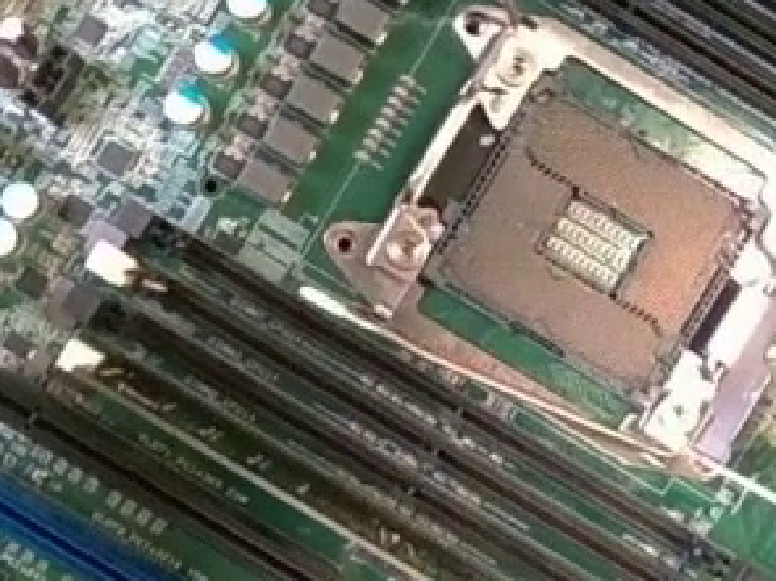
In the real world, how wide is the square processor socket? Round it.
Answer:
6 centimetres
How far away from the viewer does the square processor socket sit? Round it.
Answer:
23 centimetres
